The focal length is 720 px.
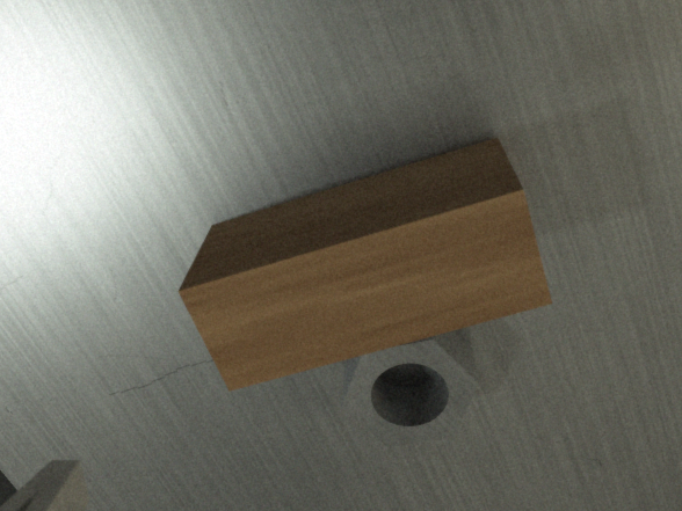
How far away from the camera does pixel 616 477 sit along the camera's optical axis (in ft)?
0.873

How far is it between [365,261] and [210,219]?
6.5cm

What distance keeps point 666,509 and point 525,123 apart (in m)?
0.167

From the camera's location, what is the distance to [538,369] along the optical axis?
0.246 meters

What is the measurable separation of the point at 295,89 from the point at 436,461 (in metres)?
0.146

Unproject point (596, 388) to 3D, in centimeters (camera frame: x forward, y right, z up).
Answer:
(24.8, 9.0, -4.7)

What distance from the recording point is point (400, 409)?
0.241 meters

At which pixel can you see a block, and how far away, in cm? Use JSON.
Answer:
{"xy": [367, 267], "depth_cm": 18.4}

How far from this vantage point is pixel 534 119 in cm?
20.7

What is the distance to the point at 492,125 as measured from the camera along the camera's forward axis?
0.209m

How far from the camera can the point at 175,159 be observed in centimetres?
21.8

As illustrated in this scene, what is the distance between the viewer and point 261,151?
21.6 cm

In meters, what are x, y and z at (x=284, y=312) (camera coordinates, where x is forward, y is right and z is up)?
(0.191, -0.015, -0.015)

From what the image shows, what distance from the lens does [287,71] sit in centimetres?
20.5

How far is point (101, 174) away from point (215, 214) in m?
0.035
